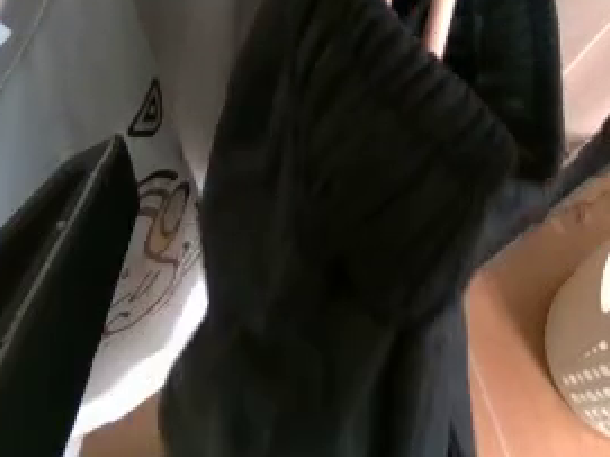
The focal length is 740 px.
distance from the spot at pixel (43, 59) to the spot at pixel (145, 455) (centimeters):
95.7
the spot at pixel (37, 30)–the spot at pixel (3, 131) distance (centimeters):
4.0
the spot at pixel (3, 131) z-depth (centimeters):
27.3
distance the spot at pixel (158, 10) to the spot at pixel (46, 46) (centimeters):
8.3
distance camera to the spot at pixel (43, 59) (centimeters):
27.4
